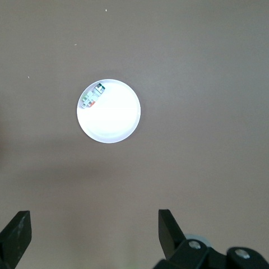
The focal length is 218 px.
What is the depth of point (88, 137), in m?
0.656
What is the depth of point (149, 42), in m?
0.620
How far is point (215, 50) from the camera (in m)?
0.618
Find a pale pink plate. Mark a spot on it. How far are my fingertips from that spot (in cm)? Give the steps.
Where the fingertips would meet: pixel (94, 214), depth ≈ 16.4 cm
Pale pink plate: pixel (115, 120), depth ≈ 64.2 cm
Forward = object depth - fingertip depth = 64.2 - 16.4 = 47.8 cm
Right of the fingertips ≈ 3.1 cm
Down from the fingertips ≈ -10.5 cm
Total distance = √(forward² + right² + down²) = √(47.8² + 3.1² + (-10.5)²) = 49.0 cm
